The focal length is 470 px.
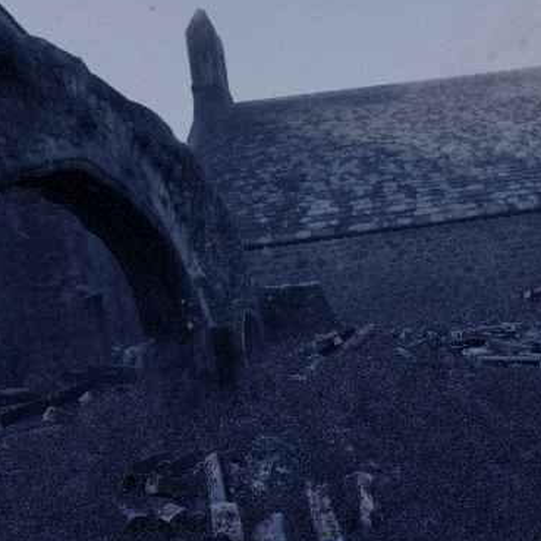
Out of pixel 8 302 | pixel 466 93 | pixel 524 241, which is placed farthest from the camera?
pixel 466 93

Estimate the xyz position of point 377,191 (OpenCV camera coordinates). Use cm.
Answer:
(350, -258, 1473)

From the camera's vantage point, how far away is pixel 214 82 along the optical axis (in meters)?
19.7

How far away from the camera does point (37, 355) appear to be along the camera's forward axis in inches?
431

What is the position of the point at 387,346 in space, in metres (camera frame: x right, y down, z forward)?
(2.46, 1.57, 9.55)

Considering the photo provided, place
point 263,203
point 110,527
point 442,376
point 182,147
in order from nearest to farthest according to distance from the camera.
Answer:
point 110,527, point 442,376, point 182,147, point 263,203

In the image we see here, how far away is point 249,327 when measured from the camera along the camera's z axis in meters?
10.9

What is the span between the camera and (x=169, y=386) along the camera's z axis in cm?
733

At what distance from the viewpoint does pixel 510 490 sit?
147 inches

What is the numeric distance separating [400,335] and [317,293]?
2.33 m

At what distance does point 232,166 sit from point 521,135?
10.4 meters

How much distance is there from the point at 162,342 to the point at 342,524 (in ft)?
13.8

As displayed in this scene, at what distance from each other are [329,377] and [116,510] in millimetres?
3973

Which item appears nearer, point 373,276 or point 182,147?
point 182,147

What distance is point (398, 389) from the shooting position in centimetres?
682

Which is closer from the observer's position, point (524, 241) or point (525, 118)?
point (524, 241)

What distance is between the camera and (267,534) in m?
3.54

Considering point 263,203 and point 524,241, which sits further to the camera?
point 263,203

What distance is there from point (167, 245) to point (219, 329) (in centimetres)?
179

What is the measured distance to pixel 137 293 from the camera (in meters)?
7.33

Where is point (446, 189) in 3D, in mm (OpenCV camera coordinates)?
(5623, -2587, 14170)

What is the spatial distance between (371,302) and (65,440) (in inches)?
358

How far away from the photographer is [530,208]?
12.9m
